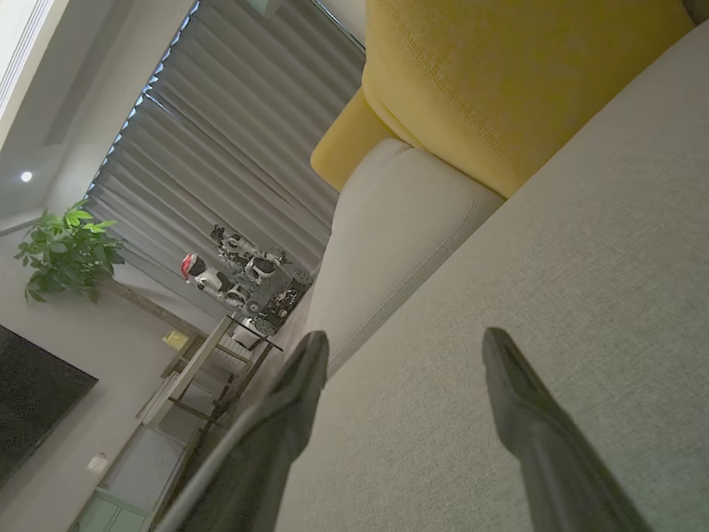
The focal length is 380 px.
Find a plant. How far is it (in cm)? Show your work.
Position in the image: (69, 250)
Opposite edges: (69, 209), (70, 291)
Apparent size = √((70 − 69)² + (291 − 209)²) = 82 px
Physical size ≈ 67.6 cm
Depth = focal length × physical size ÷ apparent size = 380 × 67.6 ÷ 82 = 313.3 cm
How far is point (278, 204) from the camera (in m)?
3.774
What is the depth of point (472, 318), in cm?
32.2
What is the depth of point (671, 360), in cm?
17.9
